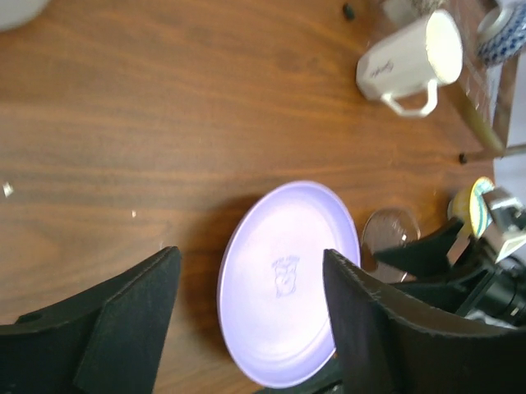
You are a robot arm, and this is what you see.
(1) The white mug at (419, 57) sideways from the fingers: how far? Reply in plain English.
Solution: 7.3 in to the right to line up with the white mug at (419, 57).
(2) Is the lavender plate at (273, 311) on the left or right of the gripper as seen in the photo? Reply in plain English.
Solution: Pretty sure it's right.
(3) How far ahead of the fingertips, in the direction they point, is the lavender plate at (273, 311)? Reply in plain English.
Solution: 1.9 in.
(4) Camera distance of the white mug at (419, 57)? Reply in plain English.
Solution: Approximately 14.5 in.
